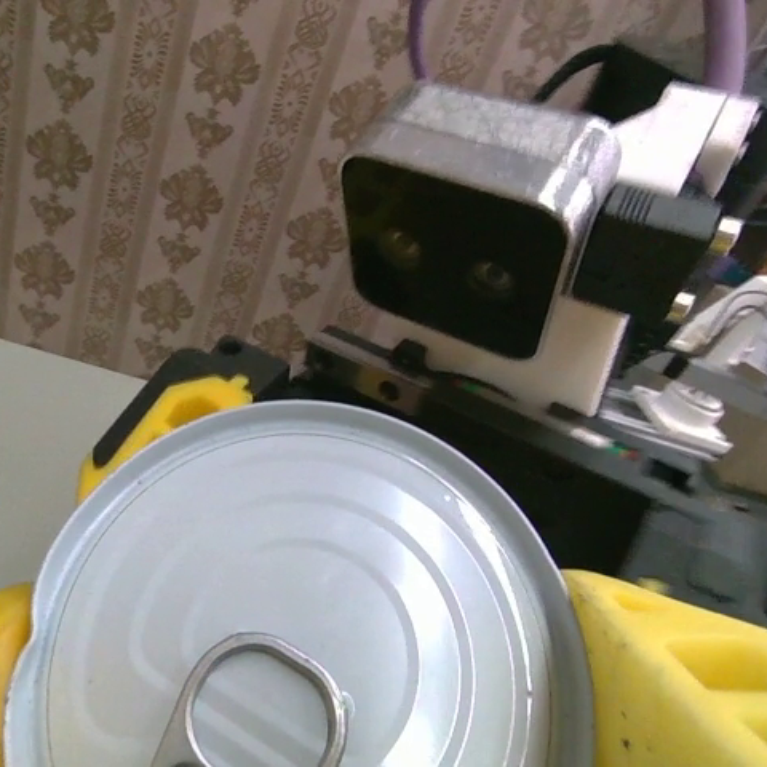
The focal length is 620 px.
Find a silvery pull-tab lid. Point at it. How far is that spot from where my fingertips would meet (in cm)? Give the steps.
Where the fingertips would meet: pixel (303, 612), depth ≈ 9.4 cm
Silvery pull-tab lid: pixel (291, 560), depth ≈ 8.7 cm
Forward = object depth − fingertip depth = 8.7 − 9.4 = -0.7 cm
Right of the fingertips ≈ -0.2 cm
Down from the fingertips ≈ -1.0 cm
Distance = √(forward² + right² + down²) = √((-0.7)² + (-0.2)² + (-1.0)²) = 1.2 cm
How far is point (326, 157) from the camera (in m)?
0.640
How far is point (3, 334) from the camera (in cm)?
76.0
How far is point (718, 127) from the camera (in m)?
0.131
